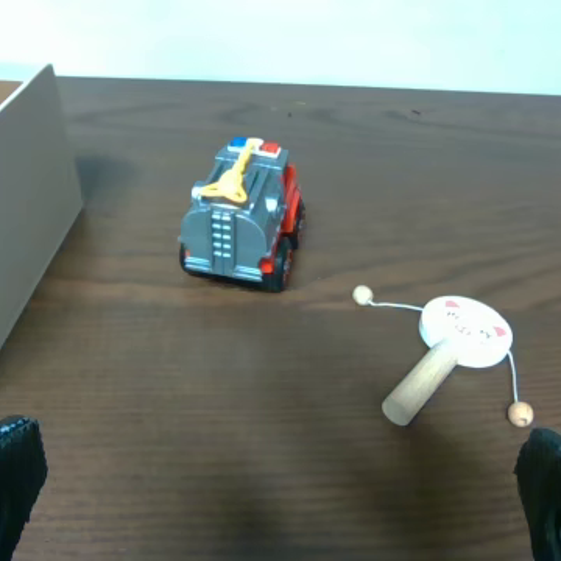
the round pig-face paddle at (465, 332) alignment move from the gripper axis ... right: 10.1 centimetres, then down: 6.8 centimetres
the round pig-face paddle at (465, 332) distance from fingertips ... 20.4 centimetres
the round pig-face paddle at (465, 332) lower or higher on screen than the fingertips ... higher
